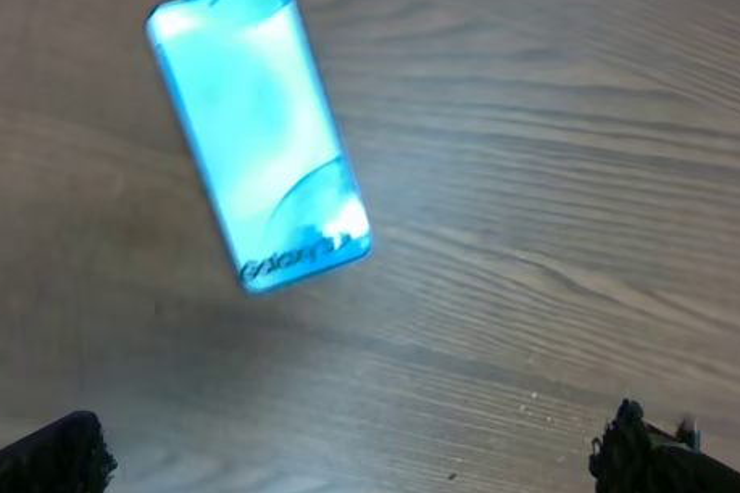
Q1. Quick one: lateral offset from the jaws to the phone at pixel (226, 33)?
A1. 70 mm left

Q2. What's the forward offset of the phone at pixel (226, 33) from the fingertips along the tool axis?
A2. 219 mm

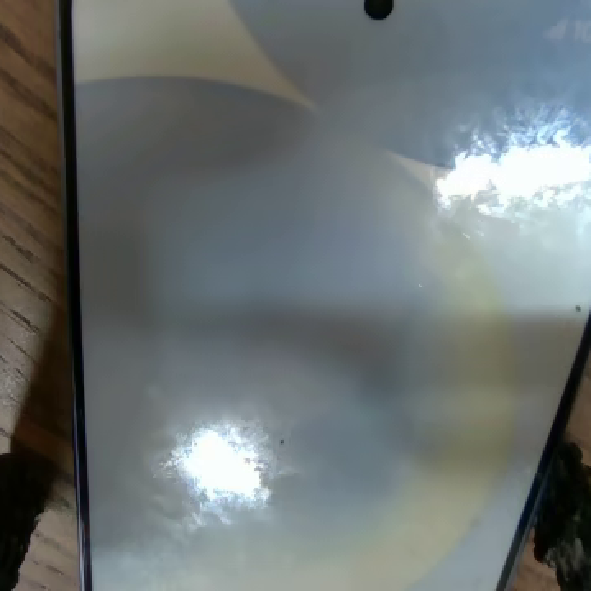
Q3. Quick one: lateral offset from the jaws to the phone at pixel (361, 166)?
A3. 10 mm right

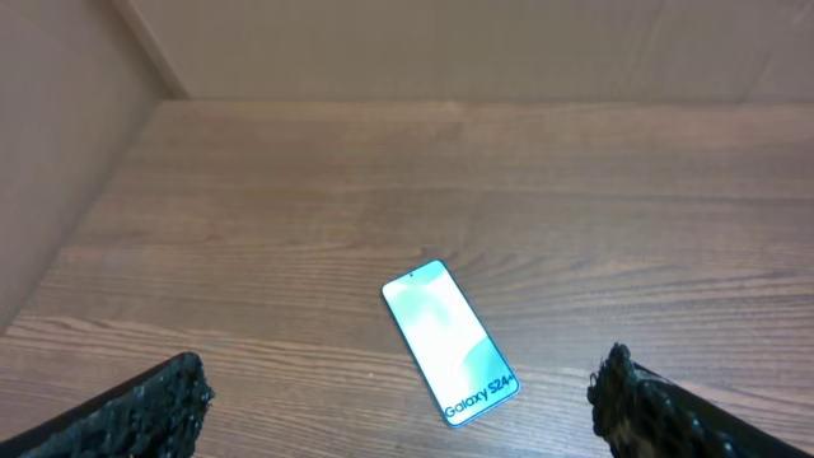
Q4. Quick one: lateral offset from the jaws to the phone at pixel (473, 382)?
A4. 60 mm right

